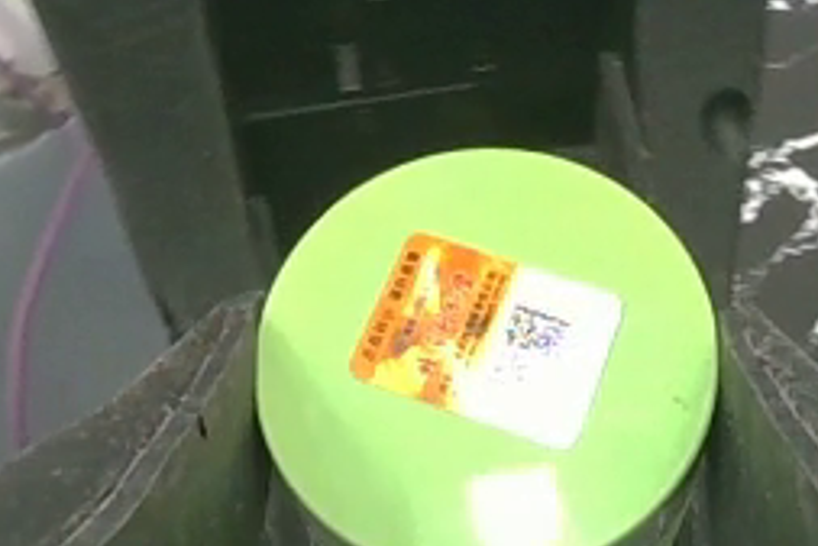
Q: Depth of the sticker at (499,344) from the viewer? Round it. Reply in plain English.
A: Relative to the camera, the sticker at (499,344) sits at a depth of 5 in.
Q: Does the sticker at (499,344) measure wider than 0.4 in across? Return a boolean.
A: True
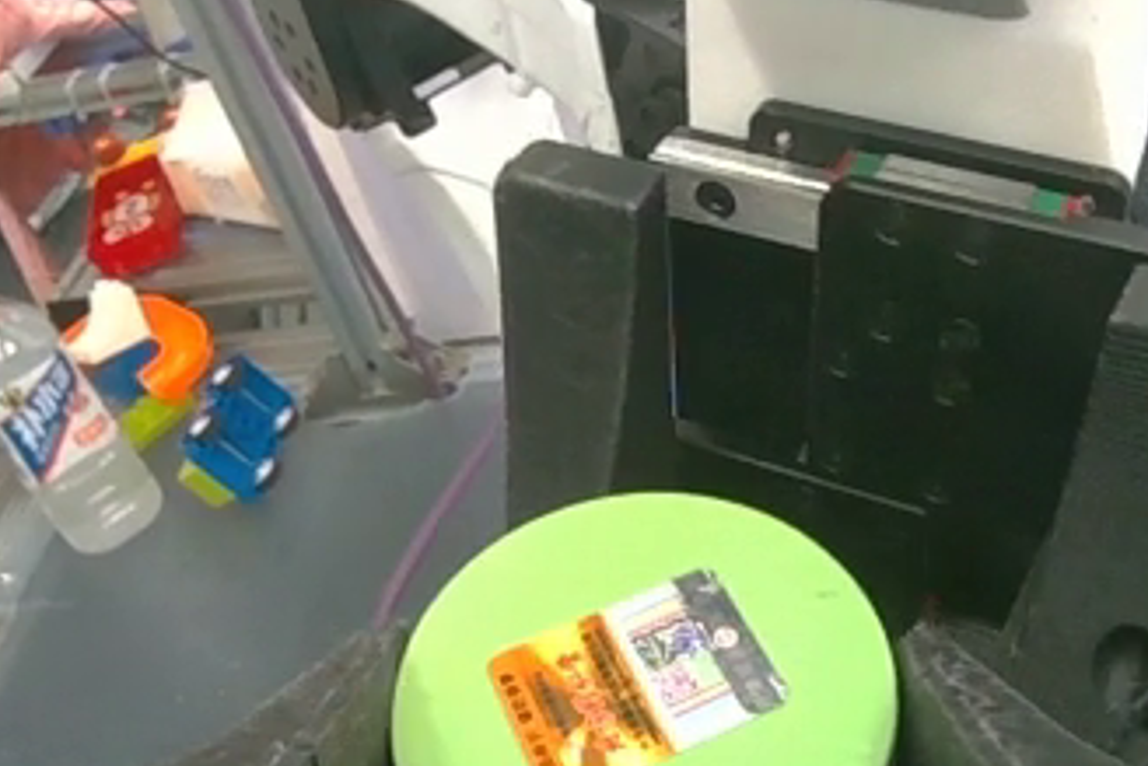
Q: Depth of the sticker at (656,673) from the viewer? Round it. Reply in plain English.
A: Relative to the camera, the sticker at (656,673) sits at a depth of 5 in.
